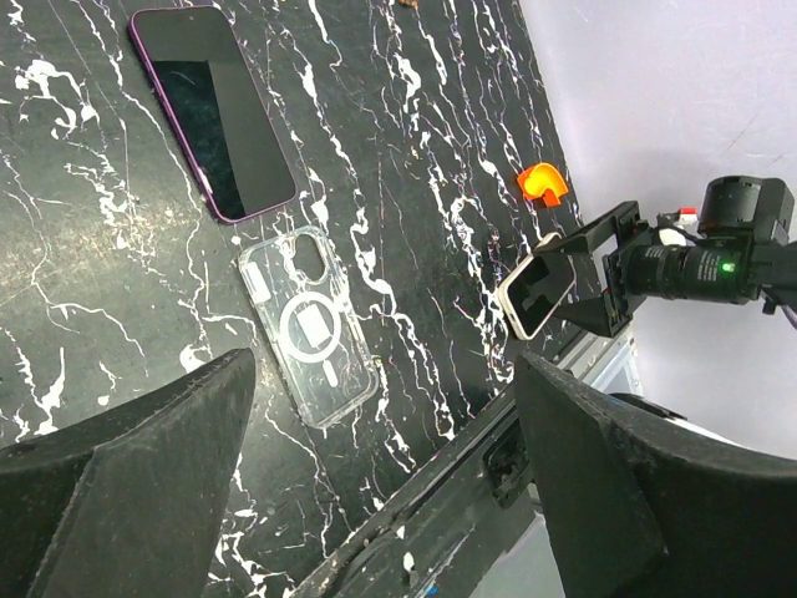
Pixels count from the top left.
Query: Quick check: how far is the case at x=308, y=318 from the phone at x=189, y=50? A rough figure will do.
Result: 21 cm
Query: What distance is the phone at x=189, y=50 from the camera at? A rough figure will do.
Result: 34 cm
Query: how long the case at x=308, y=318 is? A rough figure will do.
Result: 15 cm
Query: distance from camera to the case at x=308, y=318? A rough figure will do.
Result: 39 cm
